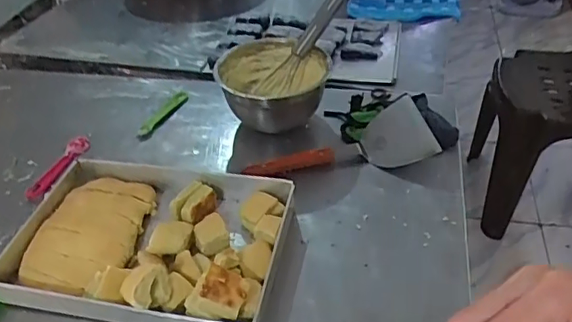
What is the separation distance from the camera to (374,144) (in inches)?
30.16

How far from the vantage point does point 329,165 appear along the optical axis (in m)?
0.77

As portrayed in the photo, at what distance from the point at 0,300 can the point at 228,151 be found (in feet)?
1.15

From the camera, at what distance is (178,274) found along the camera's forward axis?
1.945 feet

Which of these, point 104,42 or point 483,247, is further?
point 483,247

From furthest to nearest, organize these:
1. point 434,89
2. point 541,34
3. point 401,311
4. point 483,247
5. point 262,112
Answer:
point 541,34 → point 483,247 → point 434,89 → point 262,112 → point 401,311

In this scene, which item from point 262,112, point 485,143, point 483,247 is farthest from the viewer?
point 485,143

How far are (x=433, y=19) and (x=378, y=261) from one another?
0.68 metres

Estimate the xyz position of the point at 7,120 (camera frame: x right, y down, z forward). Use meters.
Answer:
(-0.457, -0.066, 0.879)

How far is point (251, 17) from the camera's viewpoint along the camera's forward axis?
3.516ft

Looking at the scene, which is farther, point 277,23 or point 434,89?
point 277,23

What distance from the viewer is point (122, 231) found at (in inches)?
25.44

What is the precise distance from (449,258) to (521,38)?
5.892 feet

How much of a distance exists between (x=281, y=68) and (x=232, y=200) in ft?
0.85

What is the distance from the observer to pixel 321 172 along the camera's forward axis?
2.488 feet

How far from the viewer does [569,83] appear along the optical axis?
61.58 inches

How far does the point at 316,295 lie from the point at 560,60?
50.25 inches

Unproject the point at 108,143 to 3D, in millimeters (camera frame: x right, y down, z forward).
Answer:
(-275, -28, 830)

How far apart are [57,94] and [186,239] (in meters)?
0.47

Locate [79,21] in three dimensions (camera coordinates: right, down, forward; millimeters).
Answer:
(-461, -310, 1197)

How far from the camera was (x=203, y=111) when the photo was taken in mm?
902

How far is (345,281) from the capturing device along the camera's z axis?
2.063ft

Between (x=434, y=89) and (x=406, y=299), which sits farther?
(x=434, y=89)
